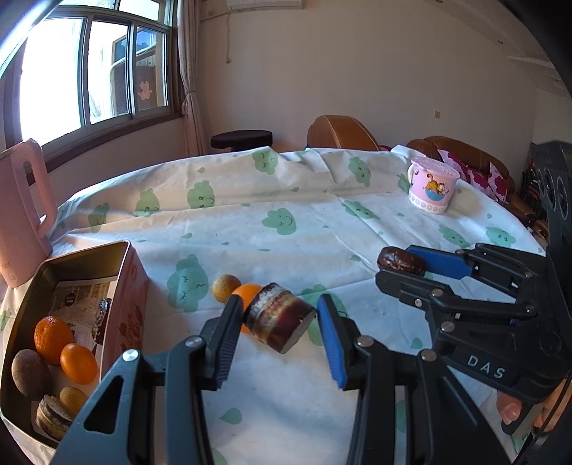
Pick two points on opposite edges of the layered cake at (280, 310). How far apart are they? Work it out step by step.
Real size: about 3.1 cm
Edge pixels: (260, 342), (292, 293)
Size in pixels = sqrt((292 - 260)^2 + (342 - 293)^2) = 59 px
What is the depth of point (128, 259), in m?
0.16
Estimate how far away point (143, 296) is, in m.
0.17
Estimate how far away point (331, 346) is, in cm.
8.4
